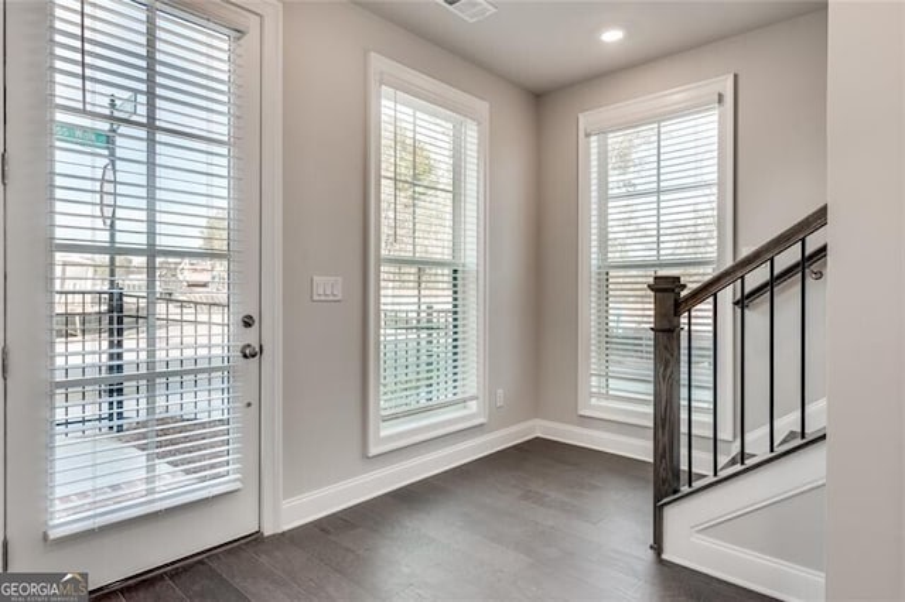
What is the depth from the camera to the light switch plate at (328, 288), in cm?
264.4
